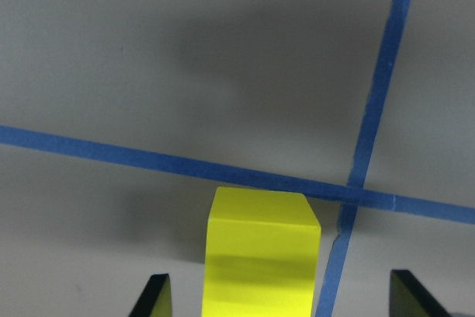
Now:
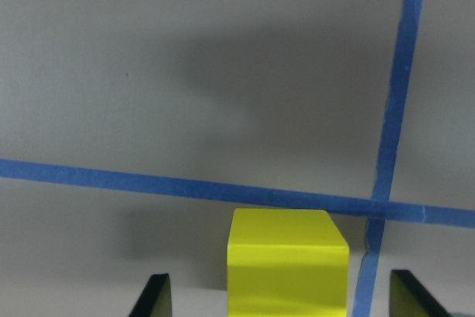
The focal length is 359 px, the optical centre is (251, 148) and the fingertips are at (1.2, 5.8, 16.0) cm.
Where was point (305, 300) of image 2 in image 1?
[277, 273]
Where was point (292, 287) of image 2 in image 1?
[266, 261]
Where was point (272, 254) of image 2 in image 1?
[250, 230]
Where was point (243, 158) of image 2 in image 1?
[228, 138]
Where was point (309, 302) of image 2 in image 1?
[280, 275]
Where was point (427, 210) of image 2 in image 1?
[397, 199]
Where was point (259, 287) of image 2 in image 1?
[236, 260]
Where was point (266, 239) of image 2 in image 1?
[245, 216]
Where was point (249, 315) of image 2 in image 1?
[225, 285]
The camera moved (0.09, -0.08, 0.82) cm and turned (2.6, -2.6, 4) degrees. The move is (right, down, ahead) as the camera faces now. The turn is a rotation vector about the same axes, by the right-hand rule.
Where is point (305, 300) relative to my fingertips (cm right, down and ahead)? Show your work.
In image 1: (277, 273)
Lens distortion: small
Corrected for the turn = (277, 273) rotated by (-2.6, 2.6, -4) degrees = (303, 289)
Shift in y = 289 - 300 = -11 px
Pixels from centre = 289 - 148 = 141 px
Depth = (focal length * move down - pixels from centre * move ahead) / shift = (359 * (-0.08) - 141 * 0.82) / (-11) = (-28.72 - 115.62) / (-11) = -144.34 / (-11) = 13.1 cm
Right of the camera = (x - centre x) * depth / focal length = (305 - 251) * 13.1 / 359 = 2.0 cm
Down from the camera = (y - centre y) * depth / focal length = (300 - 148) * 13.1 / 359 = 5.5 cm
Offset = (right, down, depth) - fingertips = (2.0, 5.5, 13.1) - (1.2, 5.8, 16.0) = (0.8, -0.3, -2.9) cm
Is that point where the fingertips would close? maybe
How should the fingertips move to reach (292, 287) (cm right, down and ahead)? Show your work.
In image 1: (266, 261)
Lens distortion: small
Corrected for the turn = (266, 261) rotated by (-2.6, 2.6, -4) degrees = (291, 278)
Shift in y = 278 - 287 = -9 px, too small to triangulate
Depth: about 14.1 cm
Right of the camera = (x - centre x) * depth / focal length = (292 - 251) * 14.1 / 359 = 1.6 cm
Down from the camera = (y - centre y) * depth / focal length = (287 - 148) * 14.1 / 359 = 5.5 cm
Offset = (right, down, depth) - fingertips = (1.6, 5.5, 14.1) - (1.2, 5.8, 16.0) = (0.4, -0.3, -1.9) cm
Is that point where the fingertips would close? yes
